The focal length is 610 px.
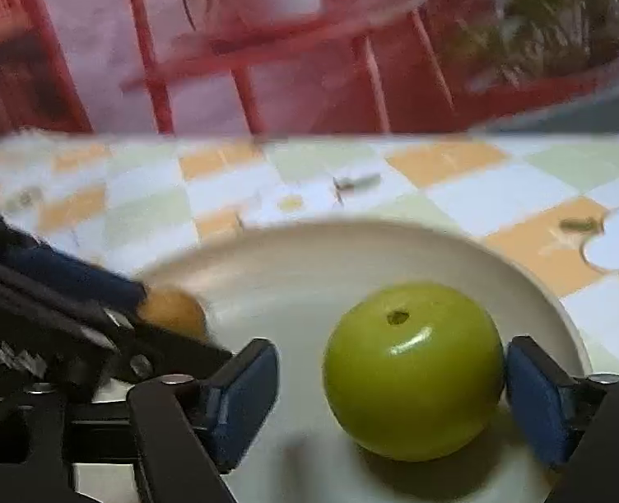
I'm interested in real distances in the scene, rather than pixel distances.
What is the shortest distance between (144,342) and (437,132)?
2.859 ft

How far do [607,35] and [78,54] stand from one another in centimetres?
85.9

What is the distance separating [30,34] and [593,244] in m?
0.797

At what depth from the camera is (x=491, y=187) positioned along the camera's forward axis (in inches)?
11.13

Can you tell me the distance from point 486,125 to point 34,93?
71.5 cm

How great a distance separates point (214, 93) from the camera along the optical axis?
0.869m

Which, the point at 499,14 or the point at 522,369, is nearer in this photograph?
the point at 522,369

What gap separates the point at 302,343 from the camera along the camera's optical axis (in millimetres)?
216

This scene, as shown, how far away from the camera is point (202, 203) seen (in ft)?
1.160

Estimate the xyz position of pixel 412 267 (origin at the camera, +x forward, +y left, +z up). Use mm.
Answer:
(217, -36, -6)

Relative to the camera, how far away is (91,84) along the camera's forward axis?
81.9 cm

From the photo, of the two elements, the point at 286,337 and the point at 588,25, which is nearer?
the point at 286,337

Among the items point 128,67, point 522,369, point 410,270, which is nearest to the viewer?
point 522,369

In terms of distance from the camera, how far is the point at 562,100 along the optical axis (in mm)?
977

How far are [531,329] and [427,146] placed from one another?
192 mm

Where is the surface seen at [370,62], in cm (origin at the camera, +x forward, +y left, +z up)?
(88.9, -8.7, 28.2)

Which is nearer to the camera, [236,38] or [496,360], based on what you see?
[496,360]

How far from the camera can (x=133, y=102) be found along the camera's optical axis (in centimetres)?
84.9

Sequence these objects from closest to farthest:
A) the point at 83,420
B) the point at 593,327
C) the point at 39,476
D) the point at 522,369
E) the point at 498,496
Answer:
1. the point at 39,476
2. the point at 83,420
3. the point at 522,369
4. the point at 498,496
5. the point at 593,327

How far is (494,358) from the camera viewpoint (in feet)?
0.426

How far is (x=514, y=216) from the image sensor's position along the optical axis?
25.6 cm

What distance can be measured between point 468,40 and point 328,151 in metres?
0.636

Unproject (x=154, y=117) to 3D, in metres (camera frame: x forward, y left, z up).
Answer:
(0.868, 0.231, 0.192)
